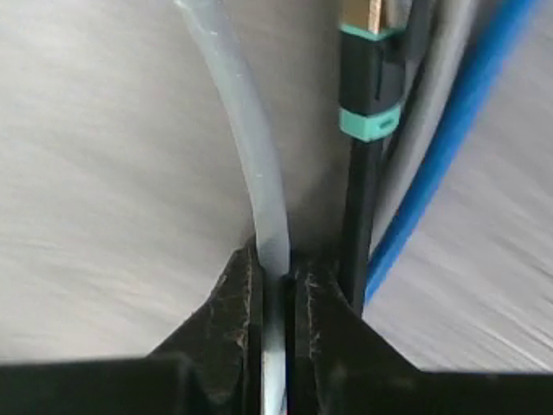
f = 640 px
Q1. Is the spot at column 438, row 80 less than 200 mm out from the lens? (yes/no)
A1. Yes

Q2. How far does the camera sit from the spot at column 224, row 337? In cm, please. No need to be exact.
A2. About 9 cm from the camera.

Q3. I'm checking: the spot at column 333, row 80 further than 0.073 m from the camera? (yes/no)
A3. Yes

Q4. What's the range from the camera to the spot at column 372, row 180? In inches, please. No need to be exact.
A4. It's about 5 in away.

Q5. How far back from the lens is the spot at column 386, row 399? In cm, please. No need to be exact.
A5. Its depth is about 3 cm.

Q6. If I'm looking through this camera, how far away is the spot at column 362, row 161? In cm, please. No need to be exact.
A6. I'd estimate 13 cm.

